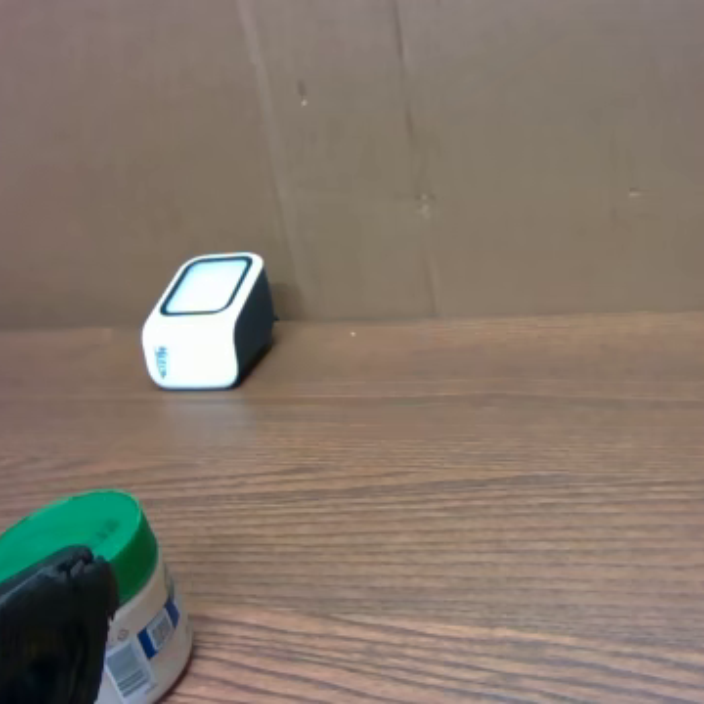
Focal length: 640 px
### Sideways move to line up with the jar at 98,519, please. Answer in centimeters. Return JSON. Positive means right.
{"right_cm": -15}

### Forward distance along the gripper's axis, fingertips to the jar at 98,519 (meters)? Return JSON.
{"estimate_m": 0.15}

